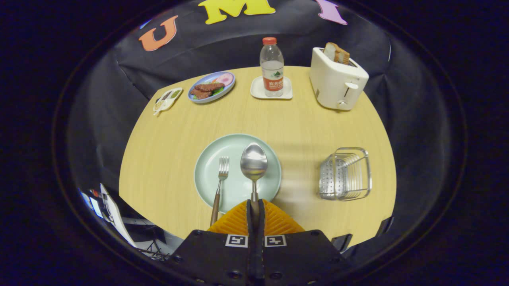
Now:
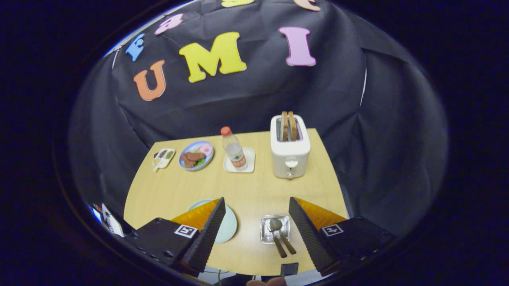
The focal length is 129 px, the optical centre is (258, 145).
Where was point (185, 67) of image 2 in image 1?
[203, 13]
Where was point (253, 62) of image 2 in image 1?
[282, 9]
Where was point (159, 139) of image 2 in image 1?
[163, 86]
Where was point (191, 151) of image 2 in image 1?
[205, 83]
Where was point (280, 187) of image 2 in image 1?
[329, 120]
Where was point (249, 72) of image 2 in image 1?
[277, 16]
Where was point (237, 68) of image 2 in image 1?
[264, 11]
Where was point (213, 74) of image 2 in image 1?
[236, 15]
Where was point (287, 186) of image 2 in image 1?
[337, 119]
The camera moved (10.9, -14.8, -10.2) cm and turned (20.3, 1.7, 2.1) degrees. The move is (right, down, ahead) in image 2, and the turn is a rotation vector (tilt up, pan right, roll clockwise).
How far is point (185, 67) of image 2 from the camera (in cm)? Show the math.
In image 1: (203, 13)
Lens distortion: too large to triangulate
Depth ~ 50.8 cm
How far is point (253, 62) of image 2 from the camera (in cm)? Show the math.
In image 1: (282, 9)
Lens distortion: too large to triangulate
Depth ~ 51.8 cm
